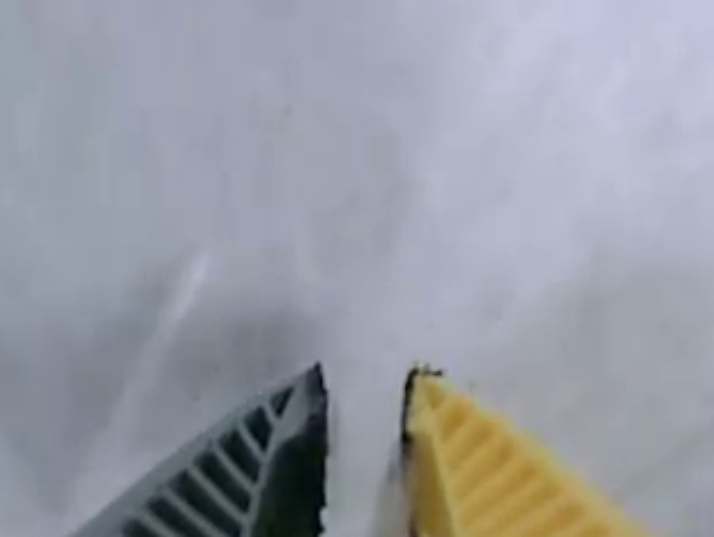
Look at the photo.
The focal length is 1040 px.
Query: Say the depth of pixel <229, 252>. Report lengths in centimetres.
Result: 13 centimetres
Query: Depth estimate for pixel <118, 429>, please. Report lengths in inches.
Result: 5 inches
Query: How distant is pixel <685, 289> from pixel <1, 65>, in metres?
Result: 0.09 metres
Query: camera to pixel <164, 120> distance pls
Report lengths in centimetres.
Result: 13 centimetres
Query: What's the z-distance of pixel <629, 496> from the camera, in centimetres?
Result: 14 centimetres
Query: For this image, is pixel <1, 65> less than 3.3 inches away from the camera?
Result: no
